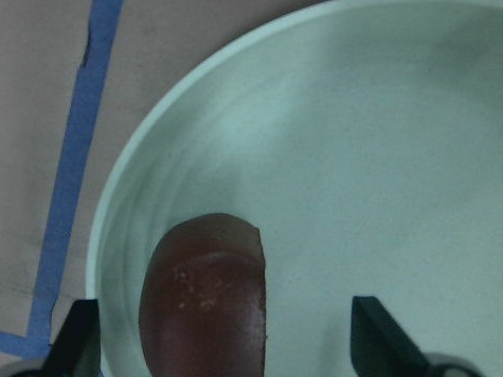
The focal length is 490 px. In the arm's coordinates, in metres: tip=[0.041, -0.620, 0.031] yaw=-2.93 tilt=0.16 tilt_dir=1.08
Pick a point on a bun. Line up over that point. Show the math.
Bun: at (203, 303)
Going straight down, the gripper lands at: (222, 316)
Gap right in the picture ≈ -0.006 m
Gap up in the picture ≈ 0.012 m
Picture right, in the arm's axes = (cos(yaw), sin(yaw)) = (cos(-2.93), sin(-2.93)) = (-0.978, -0.210)
Picture up, in the arm's axes = (-sin(yaw), cos(yaw)) = (0.210, -0.978)
Move = gap right * picture right + gap up * picture up = -0.006 * (-0.978, -0.210) + 0.012 * (0.210, -0.978) = (0.008, -0.010) m
Goal = tip + move = (0.041, -0.620) + (0.008, -0.010) = (0.049, -0.630) m
Length of the move = sqrt(0.008^2 + (-0.010)^2) = 0.013 m
Already lined up (within 0.02 m)? 0.013 < 0.02, so yes
